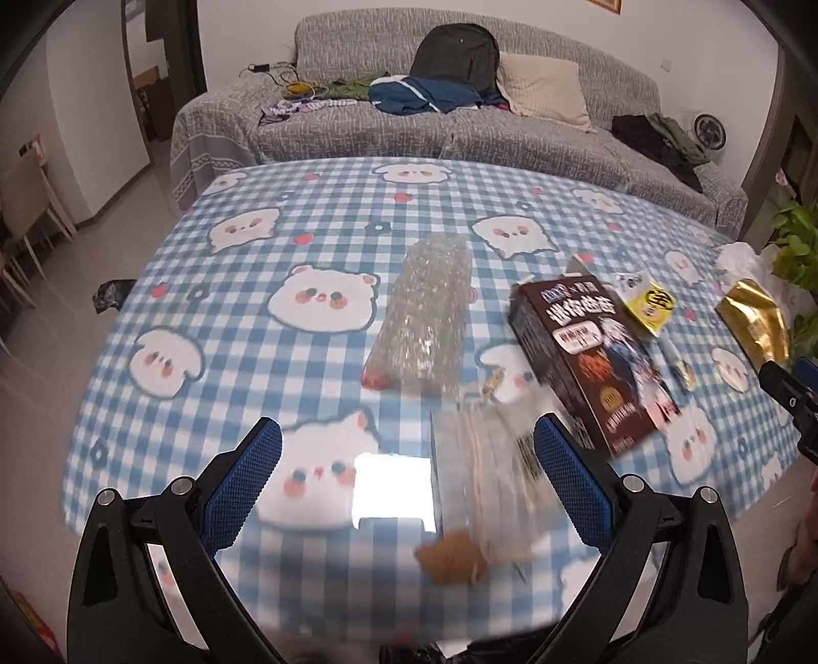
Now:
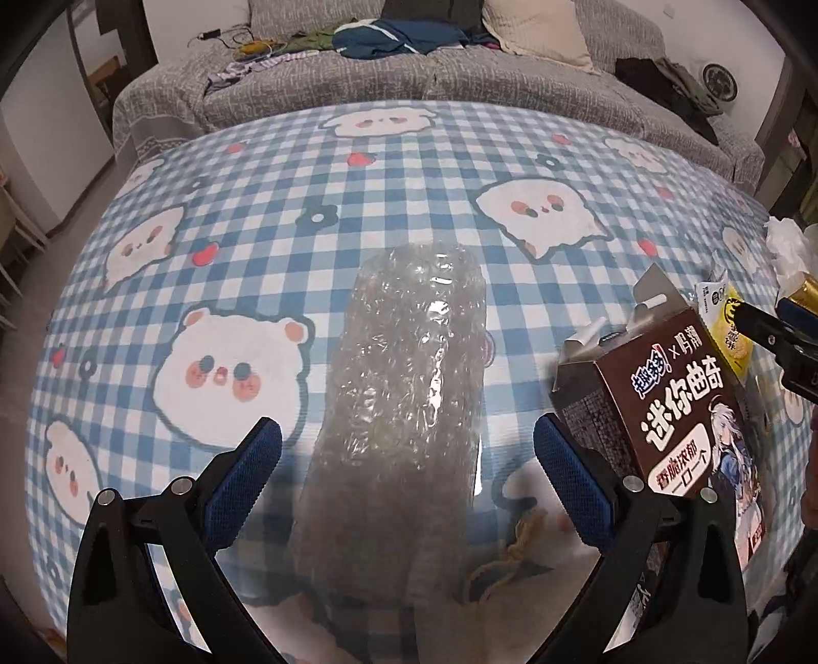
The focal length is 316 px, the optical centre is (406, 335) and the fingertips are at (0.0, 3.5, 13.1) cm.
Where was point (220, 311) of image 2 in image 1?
[319, 267]
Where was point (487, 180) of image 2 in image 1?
[480, 216]
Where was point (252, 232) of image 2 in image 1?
[336, 230]
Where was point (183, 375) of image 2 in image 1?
[293, 297]
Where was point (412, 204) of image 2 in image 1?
[434, 225]
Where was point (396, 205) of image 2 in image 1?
[425, 225]
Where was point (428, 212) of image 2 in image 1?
[443, 230]
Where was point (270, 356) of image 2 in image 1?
[353, 290]
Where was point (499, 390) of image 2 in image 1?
[478, 313]
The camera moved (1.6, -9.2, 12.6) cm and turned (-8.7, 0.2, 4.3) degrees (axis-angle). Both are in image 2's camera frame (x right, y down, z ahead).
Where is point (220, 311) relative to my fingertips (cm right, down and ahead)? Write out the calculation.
Match in image 1: (319, 267)
Lens distortion: significant, but it mostly cancels in the depth
Without the rotation = (319, 267) rotated by (8.7, -0.2, -4.3) degrees = (307, 222)
Parallax in y = 222 − 311 = -89 px
Pixels from centre = 222 − 335 = -113 px
Depth = (focal length × move down − pixels from centre × move ahead) ÷ parallax = (316 × (-9.2) − (-113) × 12.6) ÷ (-89) = (-2907.2 − (-1423.8)) ÷ (-89) = -1483.4 ÷ (-89) = 16.7 cm
Right of the camera ≈ -11.2 cm
Down from the camera ≈ -1.4 cm
Offset = (right, down, depth) − fingertips = (-11.2, -1.4, 16.7) − (0.0, 3.5, 13.1) = (-11.2, -4.9, 3.6) cm
Is that point where the fingertips would close? no
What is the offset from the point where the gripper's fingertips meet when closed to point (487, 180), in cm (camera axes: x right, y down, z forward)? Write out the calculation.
Match in image 1: (480, 216)
Lens distortion: significant, but it mostly cancels in the depth
Without the rotation = (480, 216) rotated by (8.7, -0.2, -4.3) degrees = (473, 152)
Parallax in y = 152 − 180 = -28 px
Pixels from centre = 152 − 335 = -183 px
Depth = (focal length × move down − pixels from centre × move ahead) ÷ parallax = (316 × (-9.2) − (-183) × 12.6) ÷ (-28) = (-2907.2 − (-2305.8)) ÷ (-28) = -601.4 ÷ (-28) = 21.5 cm
Right of the camera ≈ 6.2 cm
Down from the camera ≈ -11.9 cm
Offset = (right, down, depth) − fingertips = (6.2, -11.9, 21.5) − (0.0, 3.5, 13.1) = (6.2, -15.4, 8.4) cm
Is that point where the fingertips would close? no
